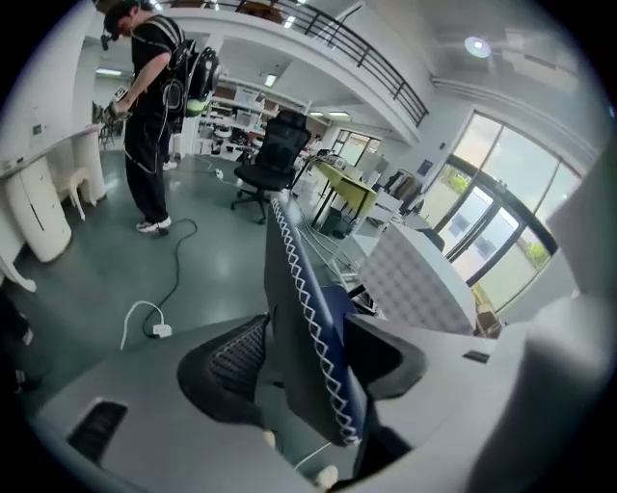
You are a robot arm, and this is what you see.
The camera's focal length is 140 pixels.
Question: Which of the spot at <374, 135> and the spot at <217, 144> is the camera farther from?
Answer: the spot at <374, 135>

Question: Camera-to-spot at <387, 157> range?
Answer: 4.19 metres

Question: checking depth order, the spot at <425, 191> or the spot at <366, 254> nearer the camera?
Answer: the spot at <366, 254>

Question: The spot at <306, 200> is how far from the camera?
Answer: 2.48 metres

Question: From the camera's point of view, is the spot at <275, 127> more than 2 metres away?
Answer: nope

